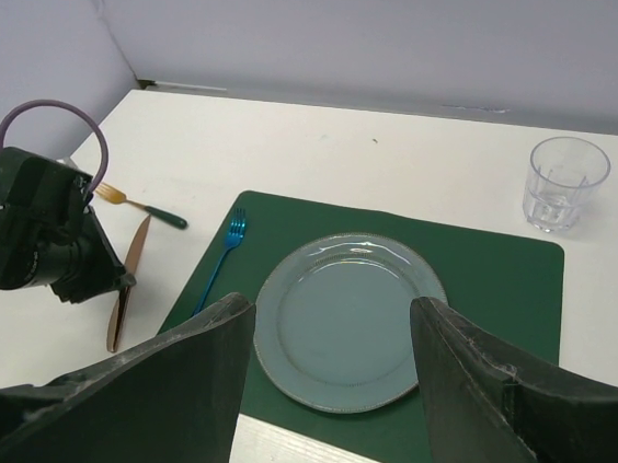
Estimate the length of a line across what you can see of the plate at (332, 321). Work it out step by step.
Physical size ≈ 21.7 cm
Opposite edges: (314, 408), (373, 236)
Size in the image = √((373 − 314)² + (408 − 236)²) = 182 px
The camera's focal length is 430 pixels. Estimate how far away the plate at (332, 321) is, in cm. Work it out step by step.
Depth = focal length × physical size ÷ size in the image = 430 × 21.7 ÷ 182 = 51.3 cm
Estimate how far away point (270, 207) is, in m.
0.623
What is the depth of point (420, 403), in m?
0.436
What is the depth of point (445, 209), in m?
0.579
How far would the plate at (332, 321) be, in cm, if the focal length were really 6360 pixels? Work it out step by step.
Depth = focal length × physical size ÷ size in the image = 6360 × 21.7 ÷ 182 = 758.3 cm
